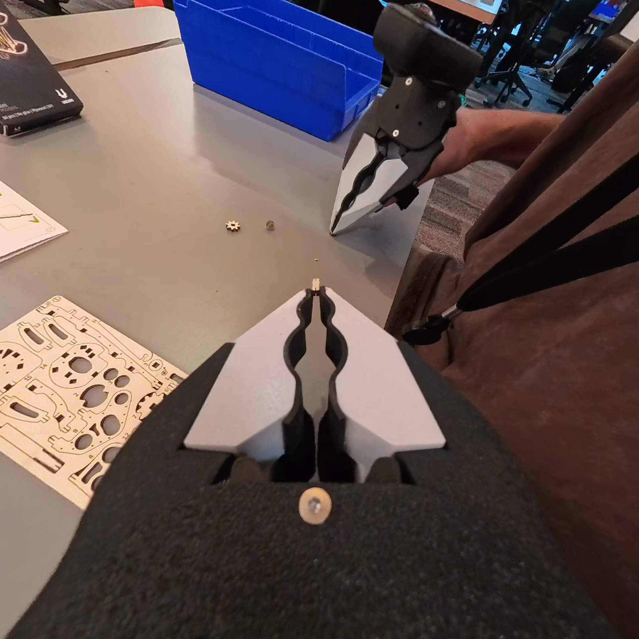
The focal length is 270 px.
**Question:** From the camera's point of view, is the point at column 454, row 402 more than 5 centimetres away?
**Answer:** yes

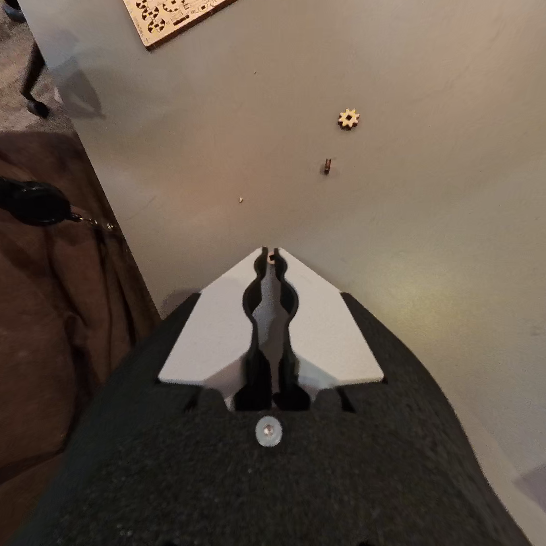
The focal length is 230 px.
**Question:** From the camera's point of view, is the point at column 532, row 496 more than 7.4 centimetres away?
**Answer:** yes

